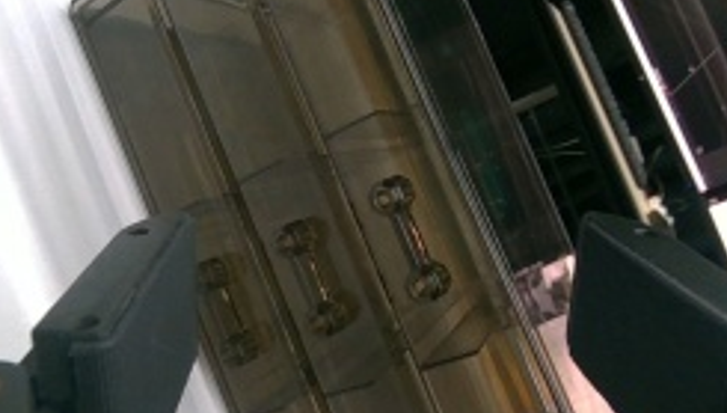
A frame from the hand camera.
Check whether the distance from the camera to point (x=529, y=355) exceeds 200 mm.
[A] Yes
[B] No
B

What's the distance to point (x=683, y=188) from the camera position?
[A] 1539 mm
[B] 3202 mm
A

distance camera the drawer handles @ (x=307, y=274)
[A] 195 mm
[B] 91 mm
A

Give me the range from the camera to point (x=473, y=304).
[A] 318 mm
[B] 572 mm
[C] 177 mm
C

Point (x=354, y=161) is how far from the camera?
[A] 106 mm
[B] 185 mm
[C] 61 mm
B

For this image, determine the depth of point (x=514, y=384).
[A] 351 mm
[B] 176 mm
B

